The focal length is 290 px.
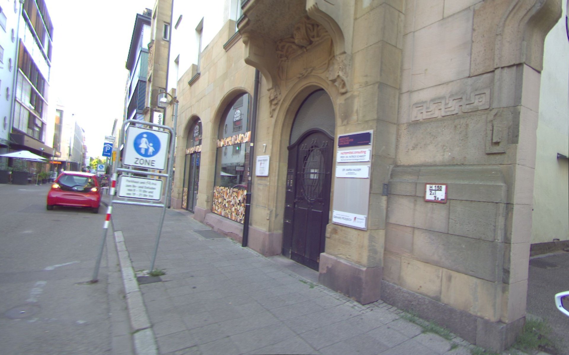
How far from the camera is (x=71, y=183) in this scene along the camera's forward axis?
10.7m

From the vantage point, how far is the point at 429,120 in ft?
11.1

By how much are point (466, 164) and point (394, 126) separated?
1.02m

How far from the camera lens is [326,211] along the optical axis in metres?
4.27

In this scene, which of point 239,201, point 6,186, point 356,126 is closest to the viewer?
point 356,126

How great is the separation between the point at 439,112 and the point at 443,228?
1240 millimetres

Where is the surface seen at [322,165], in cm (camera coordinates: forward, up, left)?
(480, 22, -59)

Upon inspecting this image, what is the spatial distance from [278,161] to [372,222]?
2.56 metres

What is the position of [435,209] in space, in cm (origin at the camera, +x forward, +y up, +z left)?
(313, -31, -159)

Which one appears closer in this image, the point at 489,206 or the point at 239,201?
the point at 489,206

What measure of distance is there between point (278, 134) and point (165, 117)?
12.3 m

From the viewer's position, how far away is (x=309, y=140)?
5.11 meters

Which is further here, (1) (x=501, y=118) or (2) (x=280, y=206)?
(2) (x=280, y=206)

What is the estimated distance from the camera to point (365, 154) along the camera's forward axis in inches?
143

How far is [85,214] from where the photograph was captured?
1013 cm

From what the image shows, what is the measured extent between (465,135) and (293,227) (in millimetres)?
3208

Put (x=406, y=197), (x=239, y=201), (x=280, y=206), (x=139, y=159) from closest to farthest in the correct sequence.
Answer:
(x=406, y=197), (x=139, y=159), (x=280, y=206), (x=239, y=201)

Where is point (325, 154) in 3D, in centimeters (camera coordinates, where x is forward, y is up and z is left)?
(474, 39, -63)

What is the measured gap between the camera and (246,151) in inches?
248

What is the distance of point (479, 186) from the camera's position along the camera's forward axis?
109 inches

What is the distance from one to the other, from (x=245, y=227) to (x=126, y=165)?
265 centimetres

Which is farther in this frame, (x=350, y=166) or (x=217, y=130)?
(x=217, y=130)

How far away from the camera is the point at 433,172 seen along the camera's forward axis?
10.7 feet
